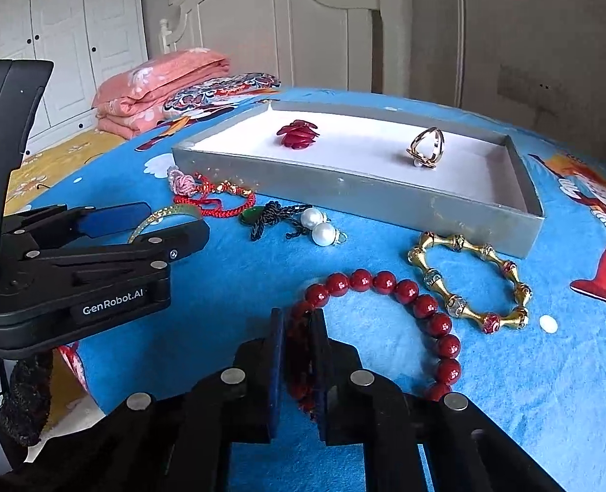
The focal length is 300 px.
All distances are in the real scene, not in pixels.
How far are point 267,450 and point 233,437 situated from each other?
4.2 centimetres

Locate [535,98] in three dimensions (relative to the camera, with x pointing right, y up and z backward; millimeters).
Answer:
(611, 384, -541)

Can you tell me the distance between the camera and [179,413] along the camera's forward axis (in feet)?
0.206

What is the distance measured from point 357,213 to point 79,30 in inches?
92.99

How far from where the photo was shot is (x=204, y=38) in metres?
1.201

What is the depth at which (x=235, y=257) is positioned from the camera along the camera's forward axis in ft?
0.574

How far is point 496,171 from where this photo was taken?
24.5cm

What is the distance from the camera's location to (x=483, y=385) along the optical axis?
10.2cm

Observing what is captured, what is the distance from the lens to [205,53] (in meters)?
1.071

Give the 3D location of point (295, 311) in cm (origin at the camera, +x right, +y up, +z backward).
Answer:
(-0.3, -3.0, -13.8)

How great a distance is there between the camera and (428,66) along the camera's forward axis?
2.323ft

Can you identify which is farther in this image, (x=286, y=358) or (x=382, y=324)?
(x=382, y=324)

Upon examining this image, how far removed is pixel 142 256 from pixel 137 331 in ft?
0.136

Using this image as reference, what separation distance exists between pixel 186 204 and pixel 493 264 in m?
0.215

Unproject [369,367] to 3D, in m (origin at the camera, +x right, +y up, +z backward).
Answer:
(0.028, -0.050, -0.117)

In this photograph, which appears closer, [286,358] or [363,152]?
[286,358]

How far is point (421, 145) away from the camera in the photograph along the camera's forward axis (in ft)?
0.939

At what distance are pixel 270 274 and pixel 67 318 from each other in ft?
0.347

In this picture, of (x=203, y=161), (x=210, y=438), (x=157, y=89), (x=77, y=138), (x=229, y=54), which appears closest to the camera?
(x=210, y=438)

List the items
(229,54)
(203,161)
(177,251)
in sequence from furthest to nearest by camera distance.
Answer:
(229,54) → (203,161) → (177,251)

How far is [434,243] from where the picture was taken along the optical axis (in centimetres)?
16.9

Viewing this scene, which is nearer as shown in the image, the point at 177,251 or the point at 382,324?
the point at 382,324

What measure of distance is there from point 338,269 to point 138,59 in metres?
2.447
